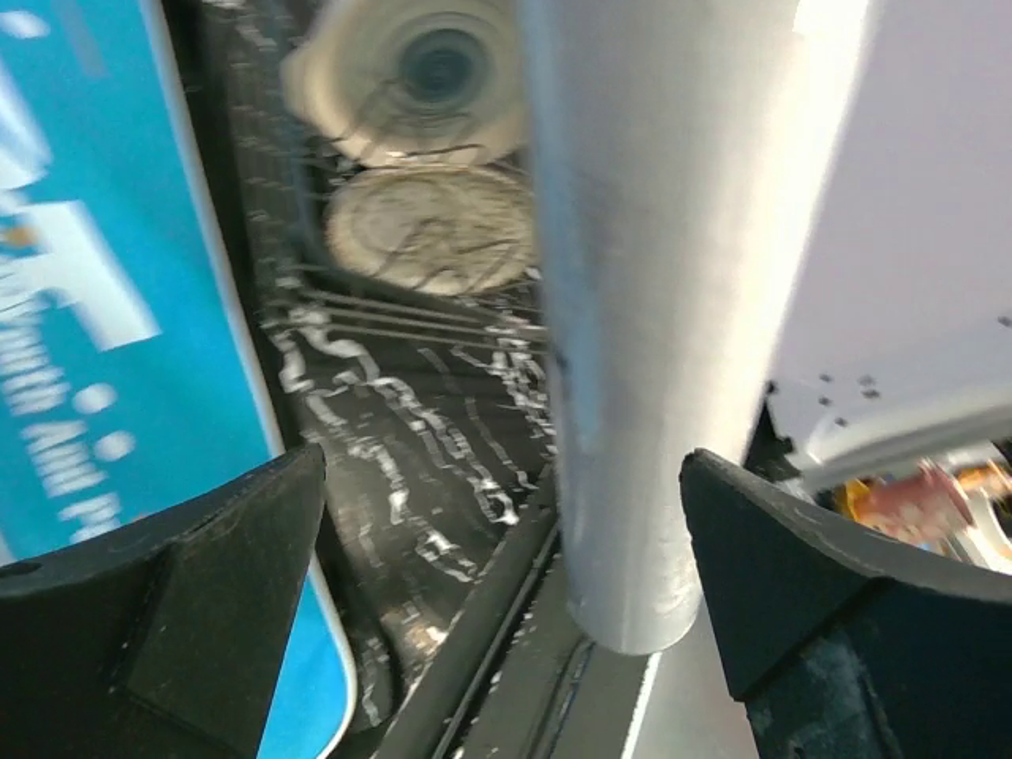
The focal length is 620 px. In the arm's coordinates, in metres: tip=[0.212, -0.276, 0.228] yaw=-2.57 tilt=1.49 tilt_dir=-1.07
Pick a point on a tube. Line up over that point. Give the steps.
Tube: at (680, 339)
Spot straight below the gripper: (202, 618)
Error right in the picture ≈ 0.028 m
Error up in the picture ≈ 0.030 m
Picture right, in the arm's axes = (cos(yaw), sin(yaw)) = (cos(-2.57), sin(-2.57)) = (-0.841, -0.541)
Picture up, in the arm's axes = (-sin(yaw), cos(yaw)) = (0.541, -0.841)
Move = error right × picture right + error up × picture up = 0.028 × (-0.841, -0.541) + 0.030 × (0.541, -0.841) = (-0.007, -0.040) m
New position = tip + move = (0.212, -0.276) + (-0.007, -0.040) = (0.205, -0.316) m
Length of the move = √((-0.007)² + (-0.040)²) = 0.041 m
Lined up before the move (within 0.02 m)? 0.041 ≥ 0.02, so no
